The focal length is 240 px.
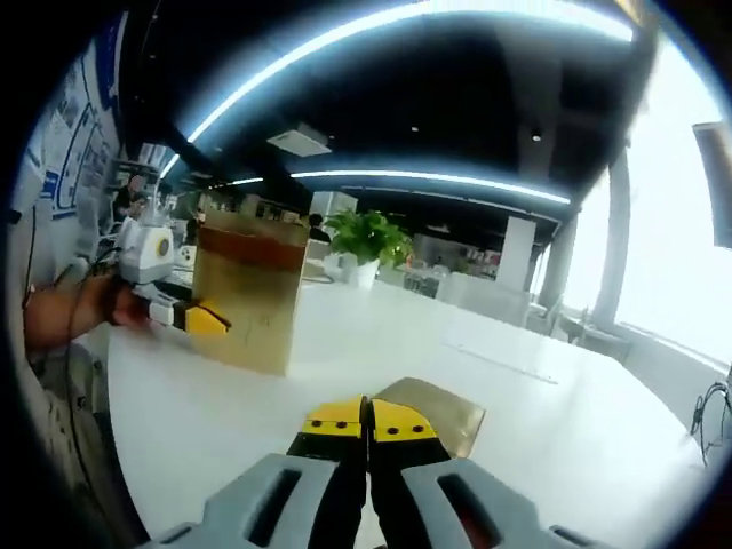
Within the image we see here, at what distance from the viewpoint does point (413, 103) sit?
239.0cm

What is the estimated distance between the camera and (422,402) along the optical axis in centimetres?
25.7

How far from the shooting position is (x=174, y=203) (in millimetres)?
4428

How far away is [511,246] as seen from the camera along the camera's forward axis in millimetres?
4988

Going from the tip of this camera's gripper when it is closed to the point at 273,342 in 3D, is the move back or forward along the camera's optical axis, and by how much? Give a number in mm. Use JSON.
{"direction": "forward", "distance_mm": 117}

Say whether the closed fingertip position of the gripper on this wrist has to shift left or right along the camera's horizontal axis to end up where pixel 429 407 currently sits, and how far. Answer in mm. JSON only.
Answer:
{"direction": "right", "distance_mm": 49}

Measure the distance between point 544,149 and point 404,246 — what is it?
3032 millimetres

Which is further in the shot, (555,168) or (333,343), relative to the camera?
(555,168)

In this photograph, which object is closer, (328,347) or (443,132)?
(328,347)

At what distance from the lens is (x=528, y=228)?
4.82 metres

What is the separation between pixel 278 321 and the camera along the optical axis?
241mm

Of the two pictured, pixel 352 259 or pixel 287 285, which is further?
pixel 352 259

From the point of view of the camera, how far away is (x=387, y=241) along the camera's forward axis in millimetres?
914

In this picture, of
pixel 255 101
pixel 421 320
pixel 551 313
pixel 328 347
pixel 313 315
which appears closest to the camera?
pixel 328 347

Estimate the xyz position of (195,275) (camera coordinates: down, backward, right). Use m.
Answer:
(-0.007, -0.213, -0.200)

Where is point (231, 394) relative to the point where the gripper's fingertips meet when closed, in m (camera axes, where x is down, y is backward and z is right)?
(0.056, -0.063, -0.154)

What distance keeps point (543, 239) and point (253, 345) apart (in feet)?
21.98

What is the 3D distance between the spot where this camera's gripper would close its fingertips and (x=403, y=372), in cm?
23.5

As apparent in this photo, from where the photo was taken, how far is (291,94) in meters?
2.45

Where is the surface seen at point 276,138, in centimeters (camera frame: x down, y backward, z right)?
(-249.1, -346.0, -175.1)

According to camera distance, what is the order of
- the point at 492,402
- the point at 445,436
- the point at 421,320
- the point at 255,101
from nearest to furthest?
the point at 445,436 < the point at 492,402 < the point at 421,320 < the point at 255,101

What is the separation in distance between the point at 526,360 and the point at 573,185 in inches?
161.49

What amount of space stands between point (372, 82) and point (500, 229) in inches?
185.31

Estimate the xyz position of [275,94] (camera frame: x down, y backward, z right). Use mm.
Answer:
(-2621, -2431, -1420)

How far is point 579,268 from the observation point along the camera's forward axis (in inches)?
112.79

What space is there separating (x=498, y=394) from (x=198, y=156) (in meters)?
6.91

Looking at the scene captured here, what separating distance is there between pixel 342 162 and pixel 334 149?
568 millimetres
